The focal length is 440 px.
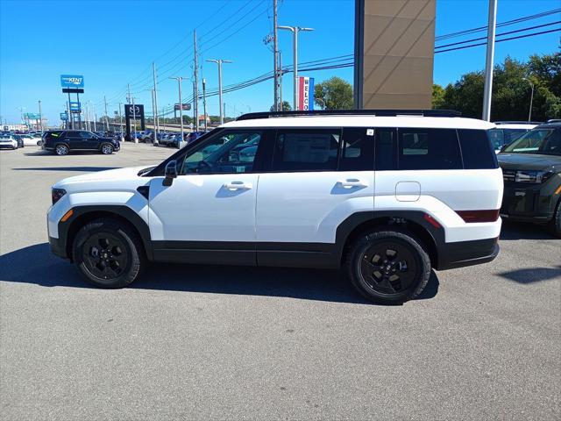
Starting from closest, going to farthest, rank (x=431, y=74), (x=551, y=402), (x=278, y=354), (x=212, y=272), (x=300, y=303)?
(x=551, y=402) < (x=278, y=354) < (x=300, y=303) < (x=212, y=272) < (x=431, y=74)

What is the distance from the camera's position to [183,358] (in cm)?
350

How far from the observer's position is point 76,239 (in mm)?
4883

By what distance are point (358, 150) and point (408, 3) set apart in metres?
12.1

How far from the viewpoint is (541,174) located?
6969mm

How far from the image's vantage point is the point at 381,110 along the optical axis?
15.4ft

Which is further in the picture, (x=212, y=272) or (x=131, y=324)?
(x=212, y=272)

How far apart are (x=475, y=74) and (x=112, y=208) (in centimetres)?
6762

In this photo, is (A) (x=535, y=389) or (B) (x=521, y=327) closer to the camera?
(A) (x=535, y=389)

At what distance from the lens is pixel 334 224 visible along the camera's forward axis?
4.43 m

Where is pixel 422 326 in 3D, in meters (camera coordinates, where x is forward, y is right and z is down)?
(4.06, 1.31, 1.07)

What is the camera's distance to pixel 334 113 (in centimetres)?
476

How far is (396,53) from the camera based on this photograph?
1435 cm

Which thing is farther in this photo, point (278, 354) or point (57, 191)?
point (57, 191)

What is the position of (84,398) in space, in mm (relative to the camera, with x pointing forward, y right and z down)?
(2977, -1317, 1264)

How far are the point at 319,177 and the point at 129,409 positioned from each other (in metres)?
2.62

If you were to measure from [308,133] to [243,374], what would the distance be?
2421mm

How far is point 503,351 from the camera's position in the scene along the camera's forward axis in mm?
3617

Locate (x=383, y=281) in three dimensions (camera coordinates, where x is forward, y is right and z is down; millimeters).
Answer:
(4527, 1053, 721)

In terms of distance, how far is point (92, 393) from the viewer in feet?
9.97

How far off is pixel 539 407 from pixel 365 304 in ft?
6.22

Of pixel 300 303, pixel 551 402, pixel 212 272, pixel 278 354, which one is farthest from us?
pixel 212 272

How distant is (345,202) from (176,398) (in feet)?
7.74
